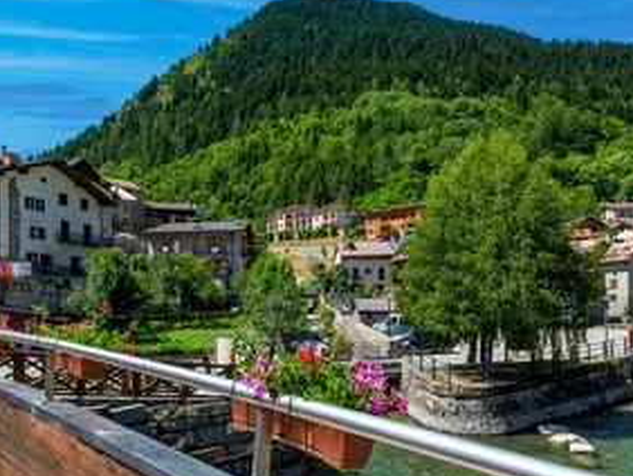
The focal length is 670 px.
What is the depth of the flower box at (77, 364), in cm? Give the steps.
Endpoints: (54, 360), (105, 374)
Physical span ≈ 39.1 cm
Span in pixels = √((105 - 54)² + (374 - 360)²) = 53 px
Distance = focal length · physical span / span in pixels = 670 · 39.1 / 53 = 494.3 cm
